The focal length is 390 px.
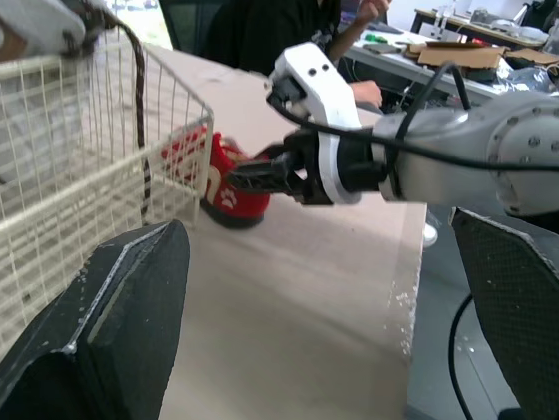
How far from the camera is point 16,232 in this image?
19.6 centimetres

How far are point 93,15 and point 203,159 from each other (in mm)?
136

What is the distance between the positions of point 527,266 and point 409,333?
24.9cm

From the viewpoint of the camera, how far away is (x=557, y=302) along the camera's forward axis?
0.064 metres

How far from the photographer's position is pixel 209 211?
0.366 meters

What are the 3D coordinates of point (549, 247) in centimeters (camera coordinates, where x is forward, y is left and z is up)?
(7.1, -4.9, -0.7)

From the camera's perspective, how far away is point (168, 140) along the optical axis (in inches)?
10.71

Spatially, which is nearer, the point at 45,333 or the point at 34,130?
the point at 45,333

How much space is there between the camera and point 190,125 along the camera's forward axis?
28.9 cm

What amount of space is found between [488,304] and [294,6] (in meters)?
1.058

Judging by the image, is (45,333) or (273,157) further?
(273,157)

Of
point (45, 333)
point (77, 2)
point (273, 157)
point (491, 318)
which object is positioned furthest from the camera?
point (273, 157)

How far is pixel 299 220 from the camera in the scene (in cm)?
38.8

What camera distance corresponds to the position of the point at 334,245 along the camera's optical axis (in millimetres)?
368

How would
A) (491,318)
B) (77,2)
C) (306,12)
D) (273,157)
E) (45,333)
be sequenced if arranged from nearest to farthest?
(45,333) < (491,318) < (77,2) < (273,157) < (306,12)

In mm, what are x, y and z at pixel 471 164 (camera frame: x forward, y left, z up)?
(218, -107, 25)

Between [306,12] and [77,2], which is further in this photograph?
[306,12]

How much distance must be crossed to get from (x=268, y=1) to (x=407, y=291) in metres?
0.896

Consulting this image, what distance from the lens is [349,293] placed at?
1.046 feet

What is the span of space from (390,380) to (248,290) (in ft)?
0.381

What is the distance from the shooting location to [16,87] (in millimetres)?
226

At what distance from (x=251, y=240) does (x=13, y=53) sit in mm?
212

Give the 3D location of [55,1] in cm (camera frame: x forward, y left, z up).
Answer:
(20.1, 11.6, 10.8)
